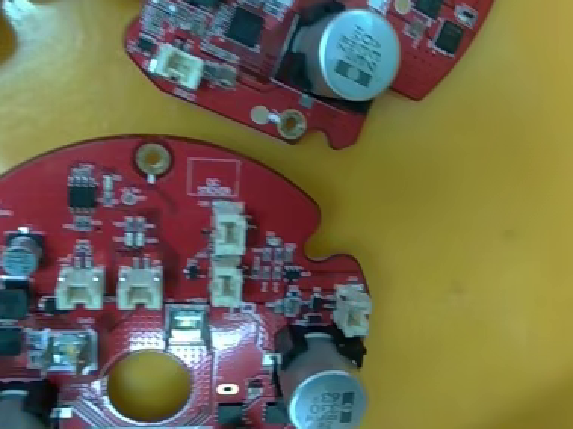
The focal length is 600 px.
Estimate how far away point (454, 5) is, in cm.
12.4
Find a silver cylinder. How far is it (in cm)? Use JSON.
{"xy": [319, 391], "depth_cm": 11.1}
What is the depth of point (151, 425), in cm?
13.0
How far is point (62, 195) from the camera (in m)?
0.11
